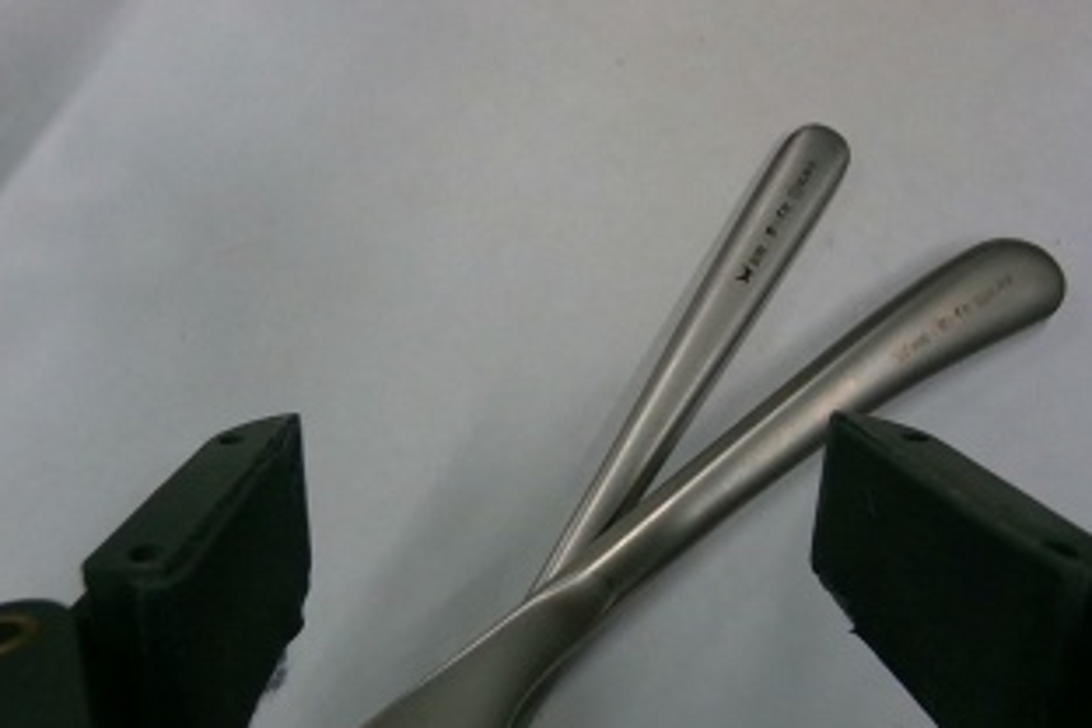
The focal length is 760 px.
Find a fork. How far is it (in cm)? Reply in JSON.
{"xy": [691, 320], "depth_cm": 14.6}
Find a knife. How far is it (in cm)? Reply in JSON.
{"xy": [740, 432], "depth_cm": 14.1}
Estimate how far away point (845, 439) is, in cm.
9.3
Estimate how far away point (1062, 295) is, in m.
0.14
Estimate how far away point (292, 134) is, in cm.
15.6
